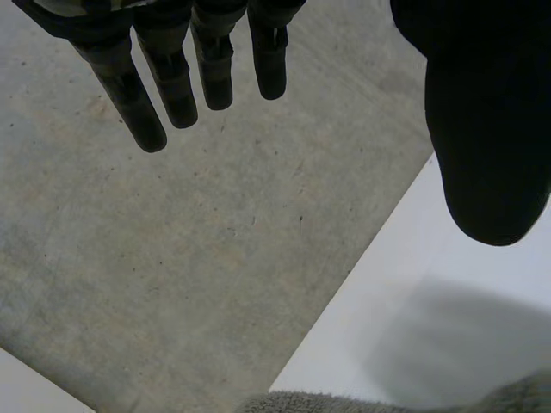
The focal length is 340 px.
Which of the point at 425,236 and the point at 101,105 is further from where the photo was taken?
the point at 101,105

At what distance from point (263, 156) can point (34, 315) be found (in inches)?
14.46

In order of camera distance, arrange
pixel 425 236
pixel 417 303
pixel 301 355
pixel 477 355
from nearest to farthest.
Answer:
pixel 477 355
pixel 417 303
pixel 425 236
pixel 301 355

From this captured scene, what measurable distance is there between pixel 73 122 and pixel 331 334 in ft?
1.408

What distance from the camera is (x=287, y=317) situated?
46.6 centimetres

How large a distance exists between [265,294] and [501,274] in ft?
1.004

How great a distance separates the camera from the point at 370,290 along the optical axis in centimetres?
37.4

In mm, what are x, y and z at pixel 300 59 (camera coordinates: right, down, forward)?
(35, -212, 476)

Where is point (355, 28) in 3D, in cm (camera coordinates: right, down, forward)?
(11.5, -26.1, 48.4)

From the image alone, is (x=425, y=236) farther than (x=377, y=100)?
No

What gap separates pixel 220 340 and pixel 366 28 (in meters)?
0.486

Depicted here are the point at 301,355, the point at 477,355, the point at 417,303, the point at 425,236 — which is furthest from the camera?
the point at 301,355

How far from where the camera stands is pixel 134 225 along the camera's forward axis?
17.79 inches

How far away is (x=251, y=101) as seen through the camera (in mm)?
469

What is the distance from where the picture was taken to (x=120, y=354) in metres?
0.447

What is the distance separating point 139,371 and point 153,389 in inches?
1.21

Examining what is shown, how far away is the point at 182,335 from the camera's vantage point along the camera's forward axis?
0.454 m

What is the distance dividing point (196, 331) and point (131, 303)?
0.095 meters

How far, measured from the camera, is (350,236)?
47.6 centimetres

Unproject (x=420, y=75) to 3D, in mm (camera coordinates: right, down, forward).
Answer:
(211, -197, 491)

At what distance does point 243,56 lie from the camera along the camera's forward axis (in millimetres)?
469

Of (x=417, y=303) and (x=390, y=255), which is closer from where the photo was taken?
(x=417, y=303)

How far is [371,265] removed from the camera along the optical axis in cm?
41.9
